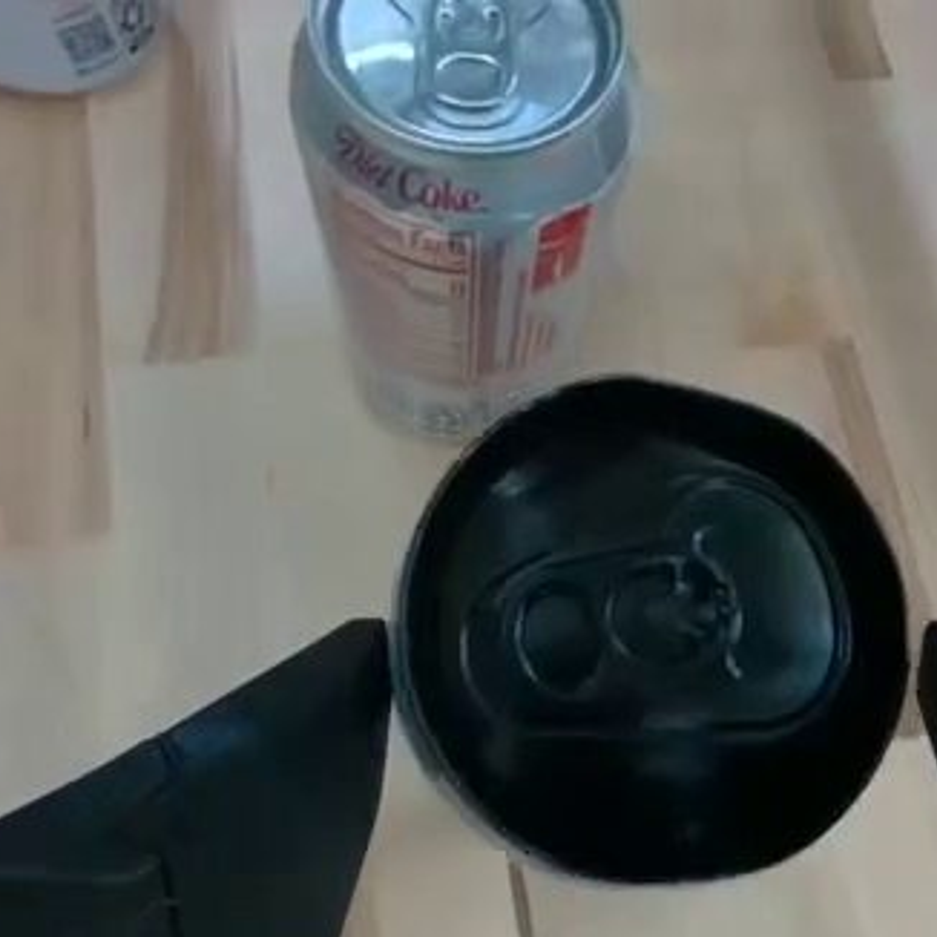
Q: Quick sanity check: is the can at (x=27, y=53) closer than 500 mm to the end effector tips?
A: Yes.
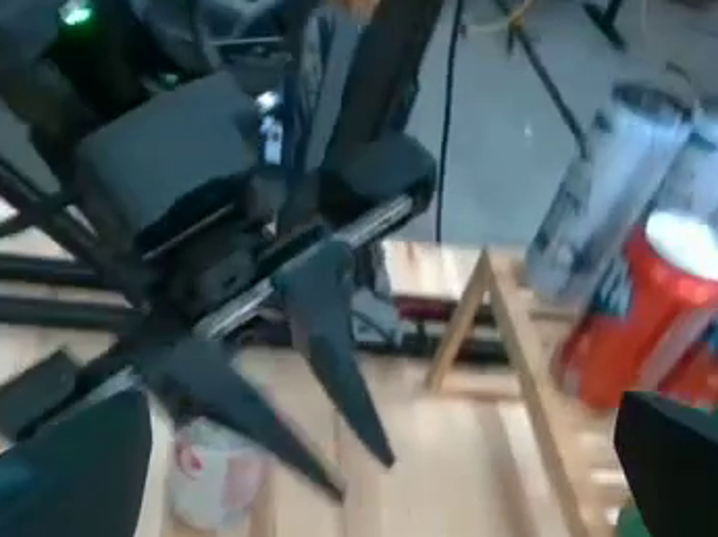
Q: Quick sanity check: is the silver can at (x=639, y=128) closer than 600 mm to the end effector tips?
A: Yes.
